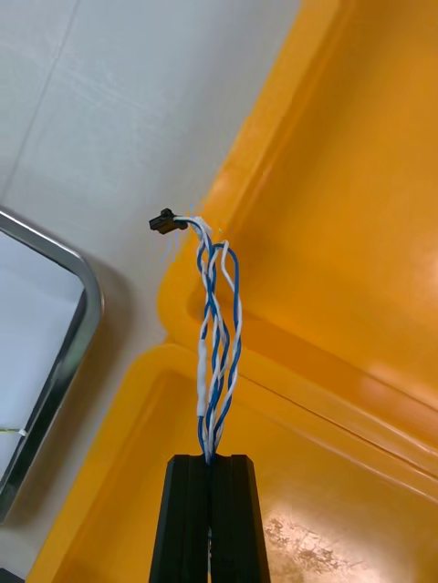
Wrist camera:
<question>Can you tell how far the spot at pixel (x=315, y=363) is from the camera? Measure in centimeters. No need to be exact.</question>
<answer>Around 23 centimeters.</answer>
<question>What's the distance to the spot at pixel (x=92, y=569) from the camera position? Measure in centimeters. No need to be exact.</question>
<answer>Roughly 31 centimeters from the viewpoint.</answer>
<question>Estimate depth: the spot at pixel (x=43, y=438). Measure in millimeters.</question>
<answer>Roughly 257 millimeters from the viewpoint.</answer>
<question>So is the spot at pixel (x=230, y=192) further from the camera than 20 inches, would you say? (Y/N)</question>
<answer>N.</answer>
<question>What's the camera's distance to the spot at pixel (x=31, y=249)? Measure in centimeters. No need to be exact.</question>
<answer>The camera is 26 centimeters from the spot at pixel (x=31, y=249).</answer>
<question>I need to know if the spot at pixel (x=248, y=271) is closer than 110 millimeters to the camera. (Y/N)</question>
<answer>N.</answer>
